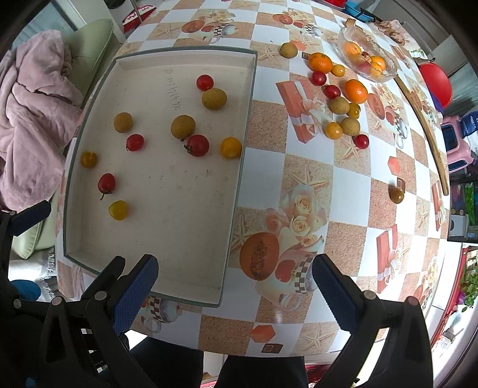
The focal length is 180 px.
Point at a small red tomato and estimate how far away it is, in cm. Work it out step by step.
Pixel: (198, 144)
Edge pixels: (188, 139), (207, 152)
Apparent span = sqrt((207 - 188)**2 + (152 - 139)**2) = 23 px
Actual span ~ 2.3 cm
Depth = focal length * actual span / apparent span = 180 * 2.3 / 23 = 18.0 cm
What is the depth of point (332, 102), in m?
0.187
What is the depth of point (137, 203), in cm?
18.8
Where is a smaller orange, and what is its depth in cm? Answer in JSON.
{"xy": [231, 147], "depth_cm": 17.6}
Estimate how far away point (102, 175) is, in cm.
18.8
